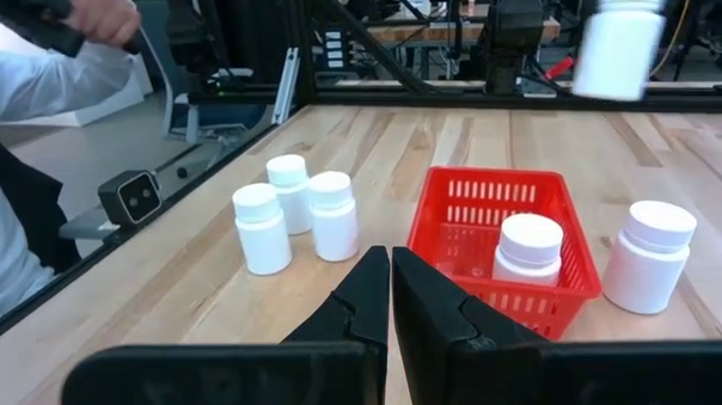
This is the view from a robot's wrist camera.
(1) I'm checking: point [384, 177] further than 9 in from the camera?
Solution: yes
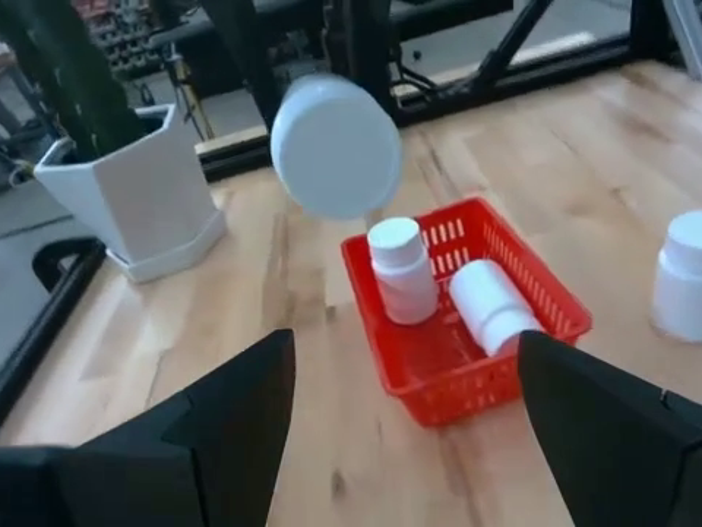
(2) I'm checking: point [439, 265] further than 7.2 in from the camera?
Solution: yes
